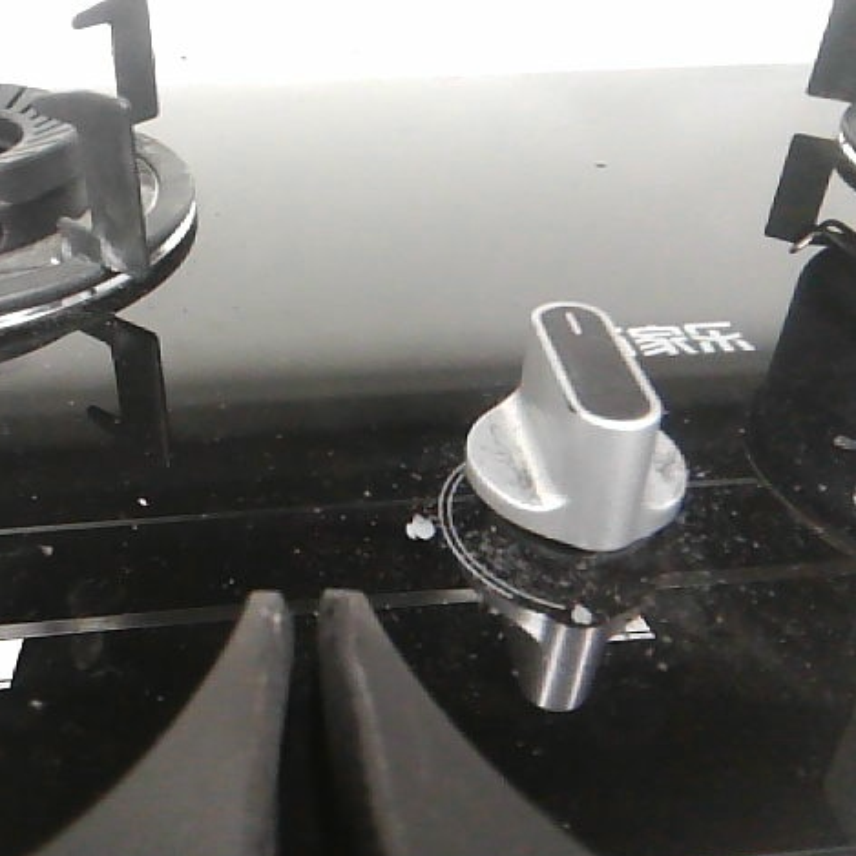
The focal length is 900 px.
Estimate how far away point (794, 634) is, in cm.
16.6
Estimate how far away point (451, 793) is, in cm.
6.5
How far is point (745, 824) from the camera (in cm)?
13.4
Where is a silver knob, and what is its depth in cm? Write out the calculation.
Pixel: (574, 457)
Endpoints: (541, 533), (633, 358)
Size in pixels = √((633 - 541)² + (533 - 358)²) = 198 px
Actual size ≈ 3.7 cm
Depth = focal length · actual size / size in pixels = 900 · 3.7 / 198 = 16.8 cm
